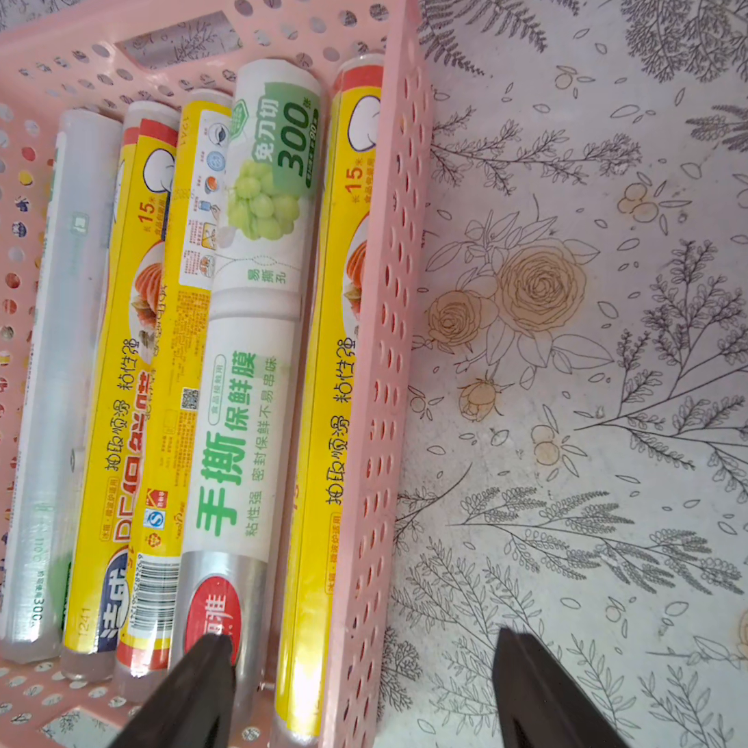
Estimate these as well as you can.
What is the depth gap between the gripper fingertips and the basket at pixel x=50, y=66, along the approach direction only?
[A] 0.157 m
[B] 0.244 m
B
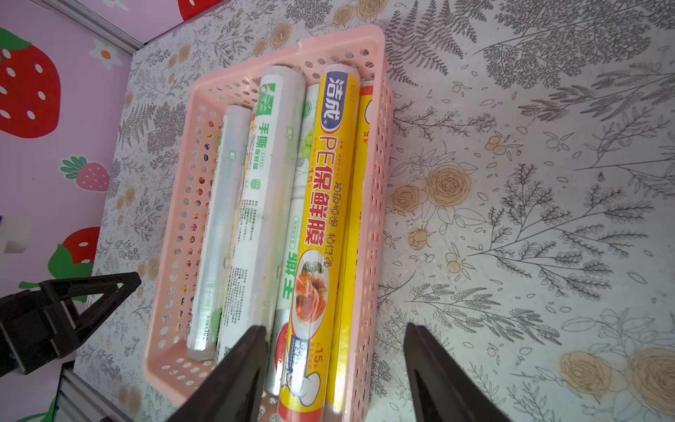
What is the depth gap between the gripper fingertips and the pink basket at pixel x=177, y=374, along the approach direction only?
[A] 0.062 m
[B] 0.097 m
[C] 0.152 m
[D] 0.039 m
B
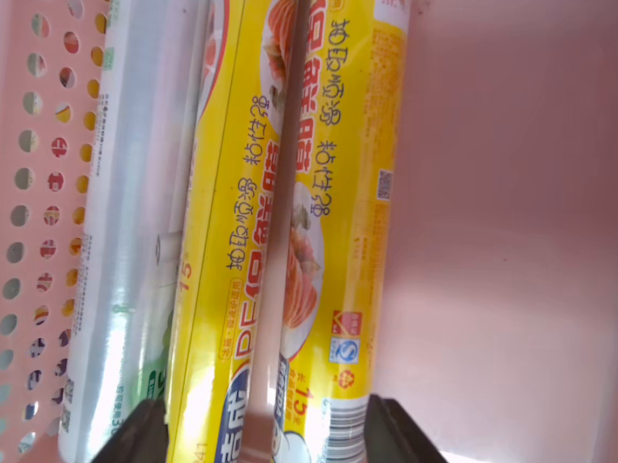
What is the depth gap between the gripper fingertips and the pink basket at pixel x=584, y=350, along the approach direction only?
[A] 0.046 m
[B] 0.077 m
A
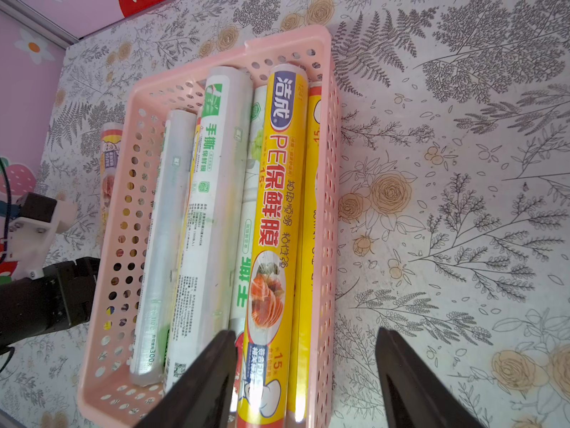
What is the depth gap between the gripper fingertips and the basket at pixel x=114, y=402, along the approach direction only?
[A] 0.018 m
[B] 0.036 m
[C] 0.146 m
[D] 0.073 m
D
